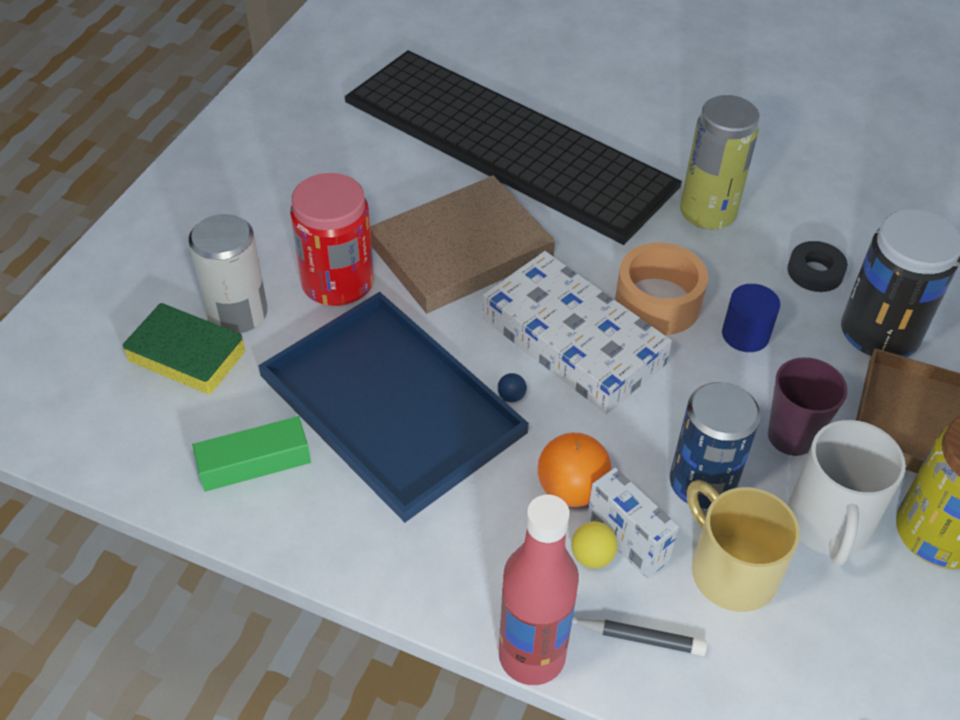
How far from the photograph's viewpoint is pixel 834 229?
1356 mm

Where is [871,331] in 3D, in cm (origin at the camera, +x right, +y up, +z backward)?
(41.3, 3.0, -119.9)

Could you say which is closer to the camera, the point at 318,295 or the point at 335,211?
the point at 335,211

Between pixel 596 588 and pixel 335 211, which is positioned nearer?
pixel 596 588

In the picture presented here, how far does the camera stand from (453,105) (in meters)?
1.470

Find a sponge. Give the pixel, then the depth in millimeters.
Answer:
(184, 348), 1185 millimeters

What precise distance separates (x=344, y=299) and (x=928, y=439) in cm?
63.0

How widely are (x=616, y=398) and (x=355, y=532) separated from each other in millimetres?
300

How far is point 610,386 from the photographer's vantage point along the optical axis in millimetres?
1145

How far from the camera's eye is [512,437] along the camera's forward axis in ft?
3.731

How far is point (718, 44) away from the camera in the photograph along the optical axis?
1594 mm

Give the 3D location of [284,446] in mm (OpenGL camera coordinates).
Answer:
(-189, -84, -1102)

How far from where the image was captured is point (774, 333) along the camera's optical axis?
1.249 metres

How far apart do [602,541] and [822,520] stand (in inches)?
7.99

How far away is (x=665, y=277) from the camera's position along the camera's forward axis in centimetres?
129.5

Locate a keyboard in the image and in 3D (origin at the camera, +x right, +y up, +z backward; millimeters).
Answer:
[516,145], at (46, 268, -1420)

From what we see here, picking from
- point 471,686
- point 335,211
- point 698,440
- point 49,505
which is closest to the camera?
point 698,440

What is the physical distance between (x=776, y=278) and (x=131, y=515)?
2.449 feet

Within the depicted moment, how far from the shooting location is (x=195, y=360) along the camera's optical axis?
1.175 m
